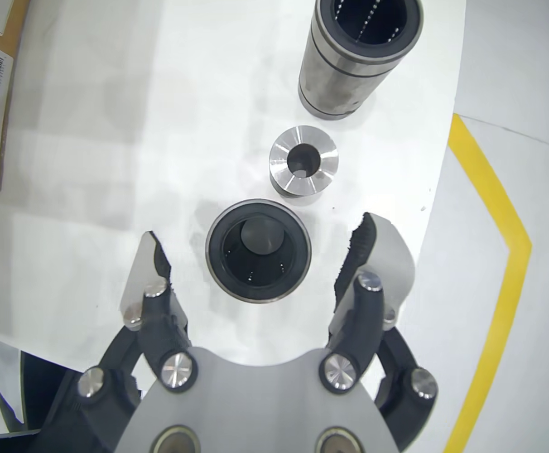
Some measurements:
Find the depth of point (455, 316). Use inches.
31.6 inches

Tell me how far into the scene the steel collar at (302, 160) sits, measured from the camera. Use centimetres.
12.6 centimetres

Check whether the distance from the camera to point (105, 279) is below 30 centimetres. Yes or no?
Yes

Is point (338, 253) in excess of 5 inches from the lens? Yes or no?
Yes

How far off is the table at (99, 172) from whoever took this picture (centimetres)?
16.5 centimetres

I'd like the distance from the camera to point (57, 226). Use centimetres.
16.9 centimetres

